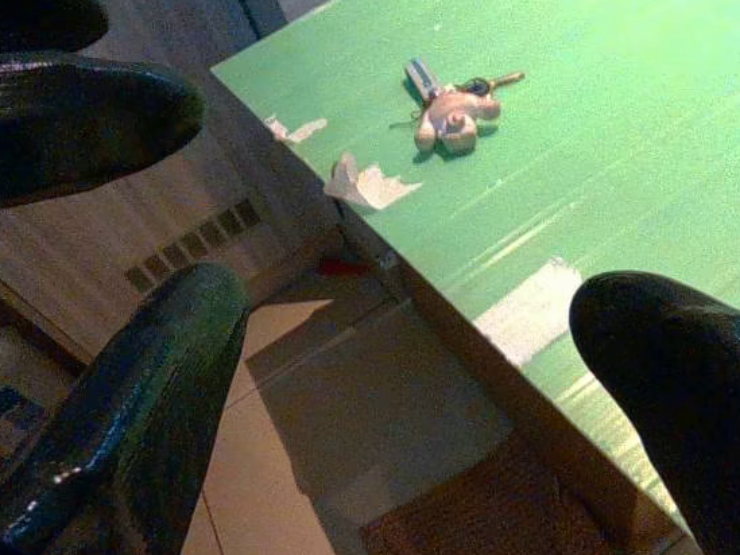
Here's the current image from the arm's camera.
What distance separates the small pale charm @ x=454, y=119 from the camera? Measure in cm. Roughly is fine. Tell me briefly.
32 centimetres.
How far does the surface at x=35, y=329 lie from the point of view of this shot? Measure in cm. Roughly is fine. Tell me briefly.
Its depth is about 84 centimetres.
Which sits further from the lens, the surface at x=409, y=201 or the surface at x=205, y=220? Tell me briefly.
The farther one is the surface at x=205, y=220.
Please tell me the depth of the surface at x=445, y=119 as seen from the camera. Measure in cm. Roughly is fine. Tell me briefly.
Around 33 centimetres.
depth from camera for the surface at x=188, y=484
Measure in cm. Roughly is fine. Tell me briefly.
It's 7 centimetres away.
